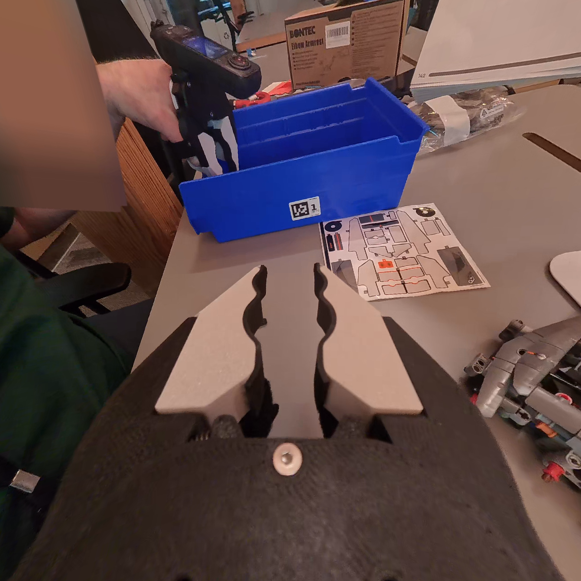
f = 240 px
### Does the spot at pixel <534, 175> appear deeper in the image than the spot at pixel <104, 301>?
No

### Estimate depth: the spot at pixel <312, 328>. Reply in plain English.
That's 10.1 inches.

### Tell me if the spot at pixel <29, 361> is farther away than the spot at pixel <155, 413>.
Yes

